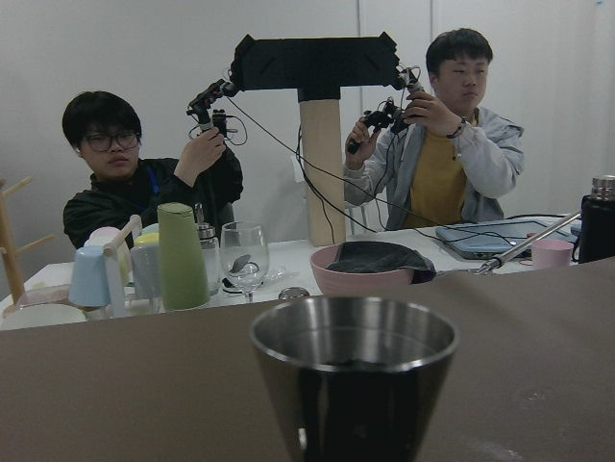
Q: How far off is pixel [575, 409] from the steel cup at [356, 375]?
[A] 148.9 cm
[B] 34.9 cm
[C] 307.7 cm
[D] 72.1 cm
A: B
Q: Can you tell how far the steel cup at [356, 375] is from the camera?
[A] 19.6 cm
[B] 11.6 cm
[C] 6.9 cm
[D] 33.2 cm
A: B
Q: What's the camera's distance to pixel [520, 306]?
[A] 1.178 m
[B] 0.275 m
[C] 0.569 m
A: C
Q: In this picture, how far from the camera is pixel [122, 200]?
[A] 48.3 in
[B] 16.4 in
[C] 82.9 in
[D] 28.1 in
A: A
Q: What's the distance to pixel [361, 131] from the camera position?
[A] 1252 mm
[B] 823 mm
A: A
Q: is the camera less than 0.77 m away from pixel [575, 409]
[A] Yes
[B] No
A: A
